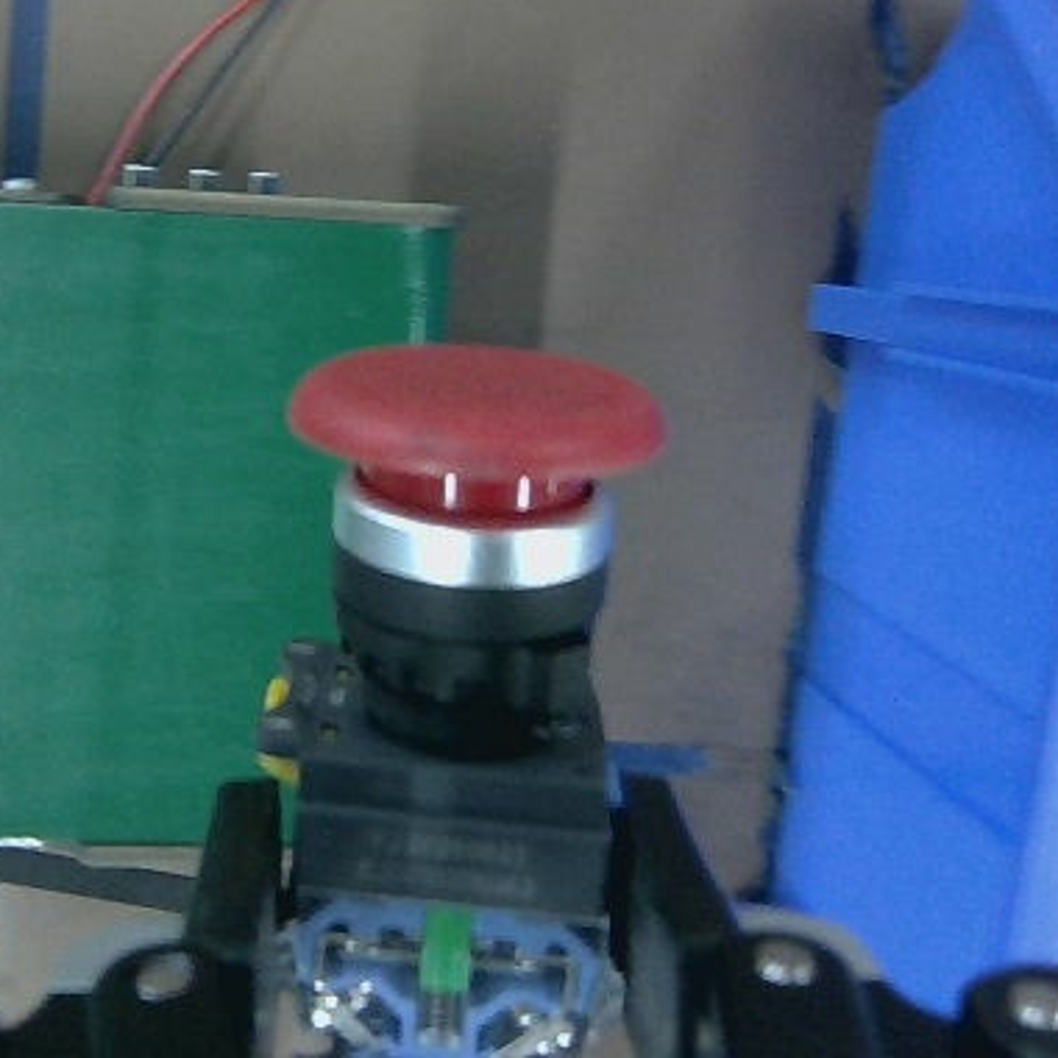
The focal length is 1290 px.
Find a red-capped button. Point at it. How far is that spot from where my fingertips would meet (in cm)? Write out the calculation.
Where the fingertips would meet: pixel (437, 856), depth ≈ 16.0 cm
Red-capped button: pixel (458, 430), depth ≈ 13.8 cm
Forward = object depth - fingertip depth = 13.8 - 16.0 = -2.2 cm
Right of the fingertips ≈ 0.0 cm
Down from the fingertips ≈ -5.3 cm
Straight-line distance = √(forward² + right² + down²) = √((-2.2)² + 0.0² + (-5.3)²) = 5.7 cm
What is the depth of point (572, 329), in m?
0.380
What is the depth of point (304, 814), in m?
0.142
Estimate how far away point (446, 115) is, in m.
0.370
